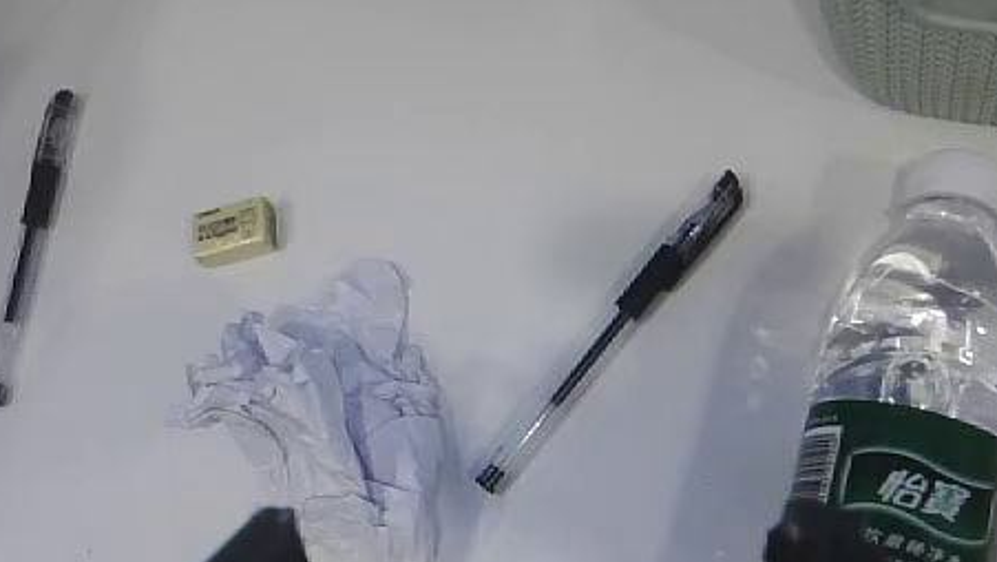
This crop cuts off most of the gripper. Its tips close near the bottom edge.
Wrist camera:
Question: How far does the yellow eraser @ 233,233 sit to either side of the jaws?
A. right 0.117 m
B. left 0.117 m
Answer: B. left 0.117 m

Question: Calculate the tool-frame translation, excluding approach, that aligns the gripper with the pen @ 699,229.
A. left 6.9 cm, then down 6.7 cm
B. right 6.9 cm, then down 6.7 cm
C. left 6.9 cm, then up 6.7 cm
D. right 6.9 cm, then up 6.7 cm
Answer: B. right 6.9 cm, then down 6.7 cm

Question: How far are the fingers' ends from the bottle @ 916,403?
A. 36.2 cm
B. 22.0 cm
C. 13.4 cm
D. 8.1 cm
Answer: B. 22.0 cm

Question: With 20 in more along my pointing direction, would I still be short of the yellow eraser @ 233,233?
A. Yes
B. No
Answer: B. No

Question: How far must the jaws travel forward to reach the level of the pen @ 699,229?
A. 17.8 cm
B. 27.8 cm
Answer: B. 27.8 cm

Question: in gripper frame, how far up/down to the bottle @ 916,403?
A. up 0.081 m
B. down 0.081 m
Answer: B. down 0.081 m

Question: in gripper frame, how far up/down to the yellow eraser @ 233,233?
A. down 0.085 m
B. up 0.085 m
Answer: A. down 0.085 m

